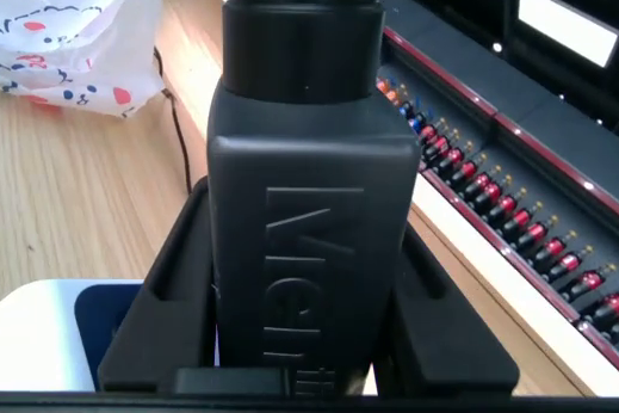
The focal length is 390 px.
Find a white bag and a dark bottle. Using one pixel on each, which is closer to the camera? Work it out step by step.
White bag: pixel (50, 41), depth ≈ 25.0 cm
Dark bottle: pixel (594, 277), depth ≈ 146.9 cm
Depths: 25.0 < 146.9
Closer: white bag
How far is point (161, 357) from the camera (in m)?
0.067
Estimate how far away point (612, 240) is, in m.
1.510
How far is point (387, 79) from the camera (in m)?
2.183
